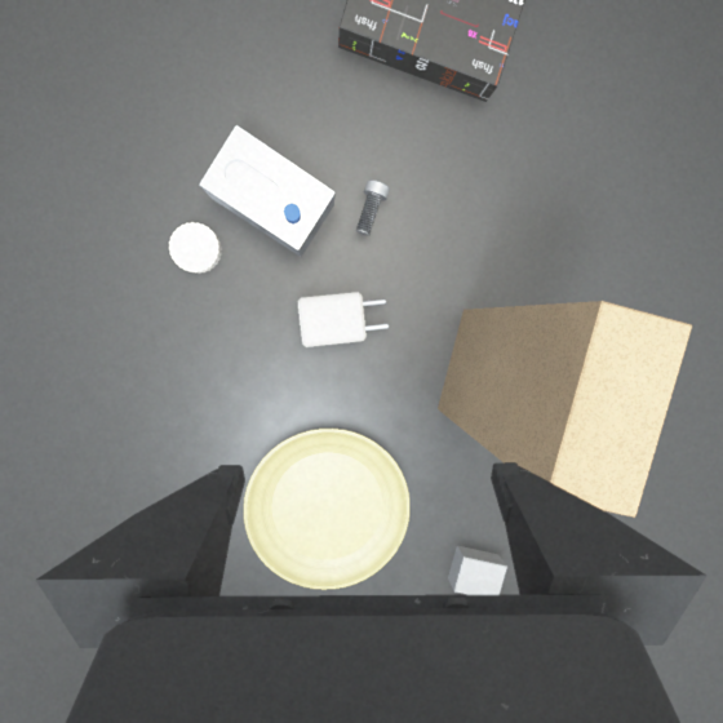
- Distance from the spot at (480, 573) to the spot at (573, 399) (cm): 24.7
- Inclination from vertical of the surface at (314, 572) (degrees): 71
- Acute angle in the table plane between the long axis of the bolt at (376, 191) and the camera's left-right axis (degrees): 71
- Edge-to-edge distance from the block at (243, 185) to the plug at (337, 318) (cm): 3.2
